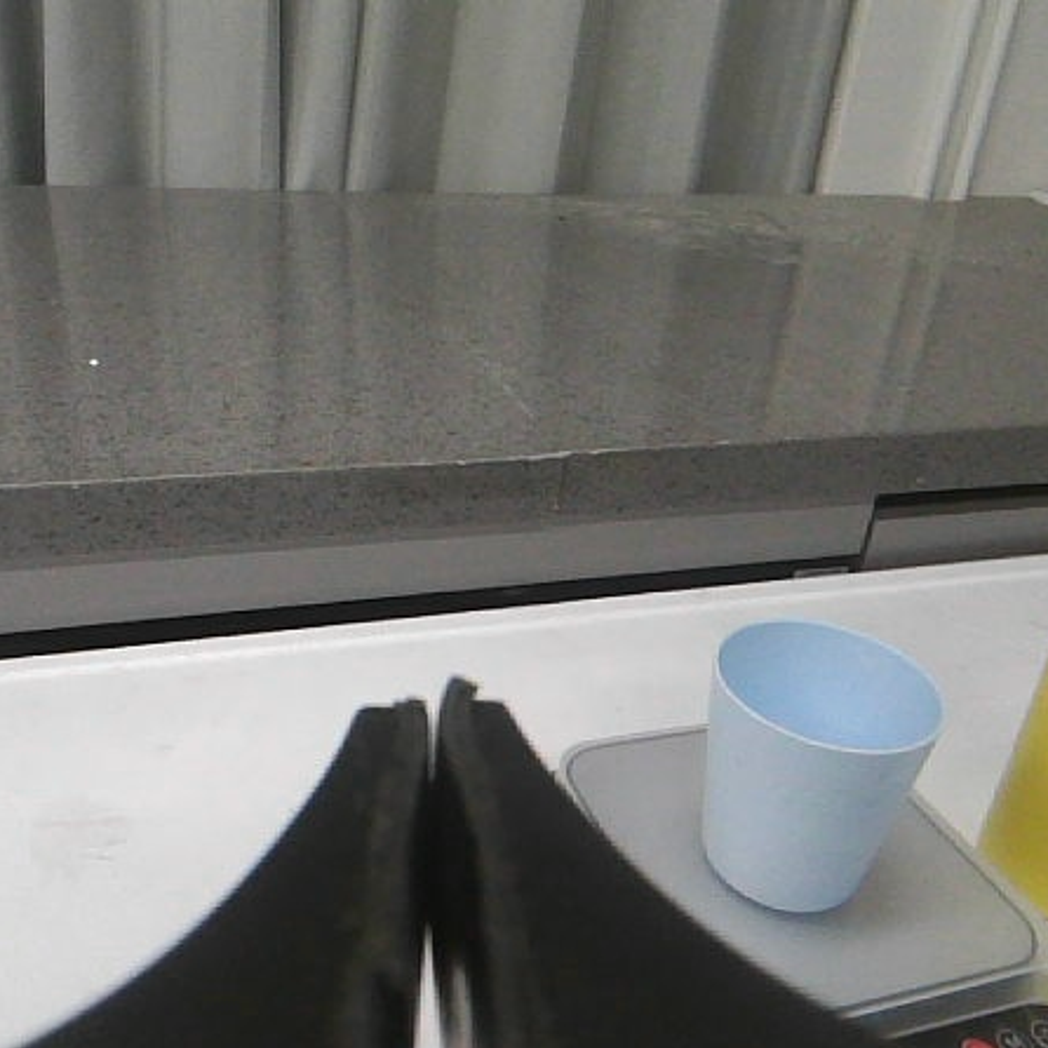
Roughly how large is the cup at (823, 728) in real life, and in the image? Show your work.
Real size ≈ 9.7 cm
Endpoints: (808, 910), (833, 626)
Apparent size = √((833 − 808)² + (910 − 626)²) = 285 px
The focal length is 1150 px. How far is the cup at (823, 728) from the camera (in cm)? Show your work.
Distance from the camera = focal length × real size / apparent size = 1150 × 9.7 / 285 = 39.1 cm
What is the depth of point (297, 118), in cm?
108.8
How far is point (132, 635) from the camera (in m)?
0.584
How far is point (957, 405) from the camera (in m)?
0.703
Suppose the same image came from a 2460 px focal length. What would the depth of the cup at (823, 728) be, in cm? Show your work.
Distance from the camera = focal length × real size / apparent size = 2460 × 9.7 / 285 = 83.7 cm
